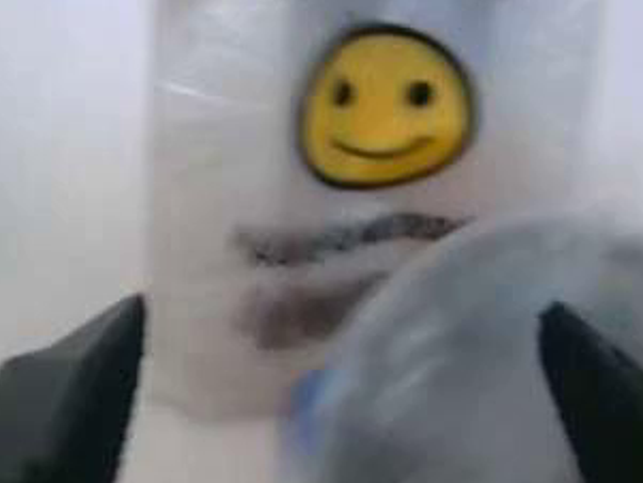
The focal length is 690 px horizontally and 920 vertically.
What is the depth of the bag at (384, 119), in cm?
49.5
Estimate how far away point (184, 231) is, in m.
0.482
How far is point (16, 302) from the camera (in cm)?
48.3
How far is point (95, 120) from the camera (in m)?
0.446
